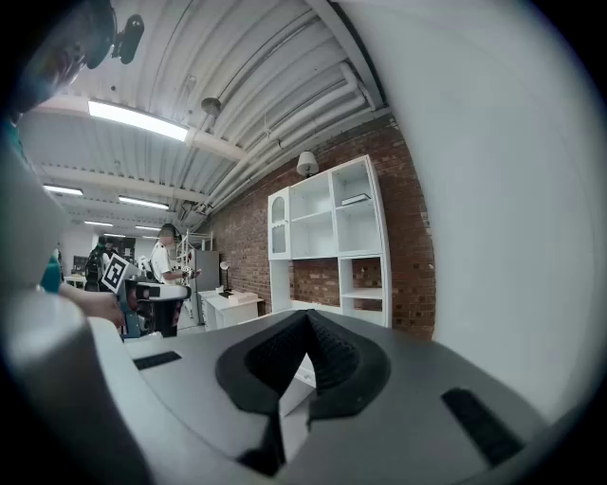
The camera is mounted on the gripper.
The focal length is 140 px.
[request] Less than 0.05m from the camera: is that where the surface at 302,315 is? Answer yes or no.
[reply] No
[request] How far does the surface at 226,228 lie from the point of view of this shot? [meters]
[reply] 2.90m
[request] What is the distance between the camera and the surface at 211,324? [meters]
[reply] 1.76m
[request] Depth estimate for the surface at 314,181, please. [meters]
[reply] 1.14m
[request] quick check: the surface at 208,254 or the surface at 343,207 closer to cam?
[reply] The surface at 343,207
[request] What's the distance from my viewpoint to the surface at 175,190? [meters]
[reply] 2.68m
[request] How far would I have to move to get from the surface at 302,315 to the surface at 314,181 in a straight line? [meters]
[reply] 1.18m
